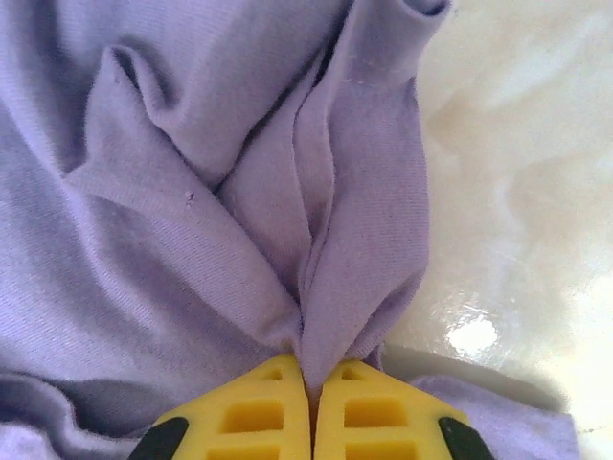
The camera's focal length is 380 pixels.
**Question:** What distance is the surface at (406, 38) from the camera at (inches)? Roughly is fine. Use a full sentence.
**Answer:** In camera coordinates, the surface at (406, 38) has a depth of 3 inches.

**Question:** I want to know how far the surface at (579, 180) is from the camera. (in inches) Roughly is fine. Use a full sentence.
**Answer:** The z-distance from the camera to the surface at (579, 180) is 3 inches.

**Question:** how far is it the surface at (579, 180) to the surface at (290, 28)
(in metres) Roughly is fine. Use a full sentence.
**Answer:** As the crow flies, the surface at (579, 180) to the surface at (290, 28) is 0.08 metres.

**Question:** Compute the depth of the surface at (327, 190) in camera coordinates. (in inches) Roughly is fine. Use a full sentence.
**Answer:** The estimated depth of the surface at (327, 190) from the camera is 3 inches.

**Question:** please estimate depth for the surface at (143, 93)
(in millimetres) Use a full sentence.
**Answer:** Seen from the camera, the surface at (143, 93) lies at a depth of 82 millimetres.

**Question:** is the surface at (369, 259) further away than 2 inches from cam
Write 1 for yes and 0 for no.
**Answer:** 1

